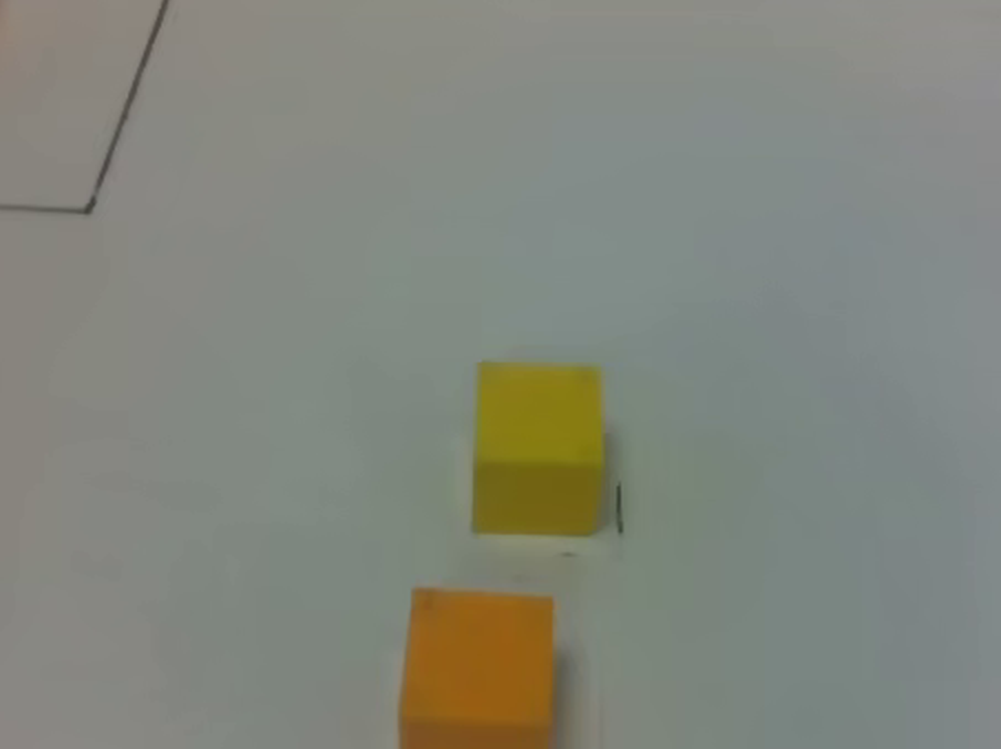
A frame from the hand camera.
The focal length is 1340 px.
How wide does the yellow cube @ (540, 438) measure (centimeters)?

About 4.0 centimeters.

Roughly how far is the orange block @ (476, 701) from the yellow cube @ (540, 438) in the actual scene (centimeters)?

About 9.5 centimeters.

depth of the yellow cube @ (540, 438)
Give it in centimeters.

About 41.8 centimeters.

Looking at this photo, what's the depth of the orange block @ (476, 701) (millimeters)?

About 359 millimeters.

